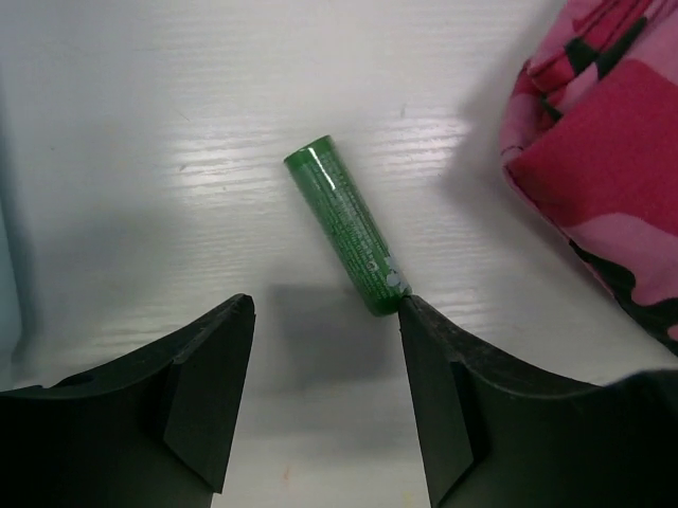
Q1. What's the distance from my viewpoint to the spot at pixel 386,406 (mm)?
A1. About 172 mm

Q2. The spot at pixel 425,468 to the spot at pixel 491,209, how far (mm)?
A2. About 96 mm

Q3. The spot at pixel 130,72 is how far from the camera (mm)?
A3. About 150 mm

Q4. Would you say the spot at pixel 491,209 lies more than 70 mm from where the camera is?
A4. Yes

